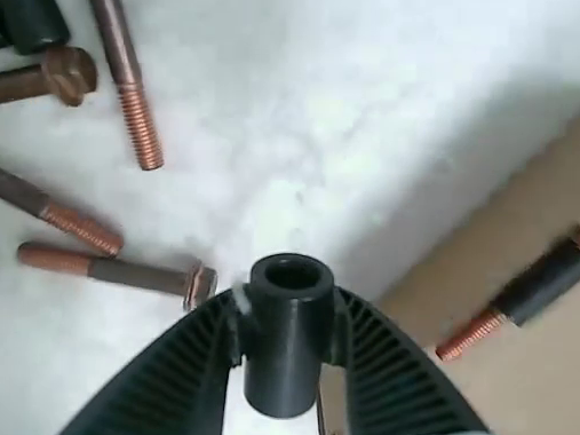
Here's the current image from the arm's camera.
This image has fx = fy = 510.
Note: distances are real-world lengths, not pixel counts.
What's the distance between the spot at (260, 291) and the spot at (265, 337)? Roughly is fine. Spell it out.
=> One centimetre.
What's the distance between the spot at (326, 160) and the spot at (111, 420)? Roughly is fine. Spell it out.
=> Twelve centimetres.
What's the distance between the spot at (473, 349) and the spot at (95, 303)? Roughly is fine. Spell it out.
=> Fifteen centimetres.
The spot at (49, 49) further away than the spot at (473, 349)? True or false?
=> False.
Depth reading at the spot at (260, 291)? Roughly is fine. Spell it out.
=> Eleven centimetres.
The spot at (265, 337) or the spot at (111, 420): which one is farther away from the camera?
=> The spot at (265, 337).
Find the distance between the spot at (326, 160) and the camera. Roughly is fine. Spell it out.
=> Eighteen centimetres.
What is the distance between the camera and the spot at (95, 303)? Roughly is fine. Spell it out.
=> Twenty-one centimetres.
